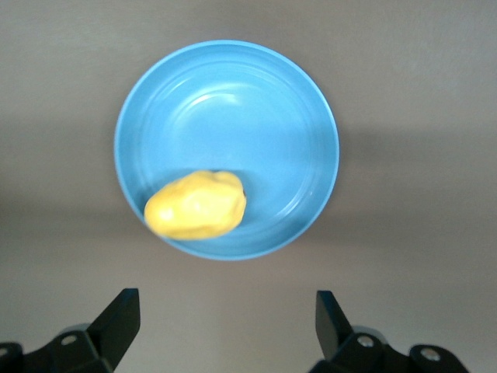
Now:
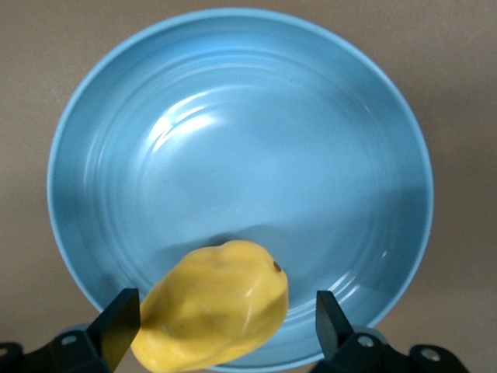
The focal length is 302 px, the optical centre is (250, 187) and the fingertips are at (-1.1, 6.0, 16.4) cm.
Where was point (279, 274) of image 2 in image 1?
[244, 197]
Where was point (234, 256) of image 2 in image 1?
[224, 179]
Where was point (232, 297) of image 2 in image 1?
[216, 198]
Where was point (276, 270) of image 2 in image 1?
[243, 194]
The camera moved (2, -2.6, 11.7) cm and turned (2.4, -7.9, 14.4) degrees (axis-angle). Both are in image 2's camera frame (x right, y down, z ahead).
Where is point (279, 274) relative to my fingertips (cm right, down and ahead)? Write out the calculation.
In image 1: (244, 197)
Lens distortion: small
Without the rotation = (244, 197) rotated by (-2.4, 7.9, -14.4) degrees = (290, 206)
Parallax in y = 206 - 274 = -68 px
Pixels from centre = 206 - 187 = 19 px
Depth = (focal length * move down - pixels from centre * move ahead) / parallax = (302 * (-2.6) - 19 * 11.7) / (-68) = (-785.2 - 222.3) / (-68) = -1007.5 / (-68) = 14.8 cm
Right of the camera = (x - centre x) * depth / focal length = (279 - 250) * 14.8 / 302 = 1.4 cm
Down from the camera = (y - centre y) * depth / focal length = (274 - 187) * 14.8 / 302 = 4.3 cm
Offset = (right, down, depth) - fingertips = (1.4, 4.3, 14.8) - (-1.1, 6.0, 16.4) = (2.5, -1.7, -1.6) cm
Between the fingers? maybe
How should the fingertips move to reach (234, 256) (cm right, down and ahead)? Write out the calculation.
In image 1: (224, 179)
Lens distortion: small
Without the rotation = (224, 179) rotated by (-2.4, 7.9, -14.4) degrees = (266, 193)
Parallax in y = 193 - 256 = -63 px
Pixels from centre = 193 - 187 = 6 px
Depth = (focal length * move down - pixels from centre * move ahead) / parallax = (302 * (-2.6) - 6 * 11.7) / (-63) = (-785.2 - 70.2) / (-63) = -855.4 / (-63) = 13.6 cm
Right of the camera = (x - centre x) * depth / focal length = (234 - 250) * 13.6 / 302 = -0.7 cm
Down from the camera = (y - centre y) * depth / focal length = (256 - 187) * 13.6 / 302 = 3.1 cm
Offset = (right, down, depth) - fingertips = (-0.7, 3.1, 13.6) - (-1.1, 6.0, 16.4) = (0.4, -2.9, -2.8) cm
Between the fingers? no
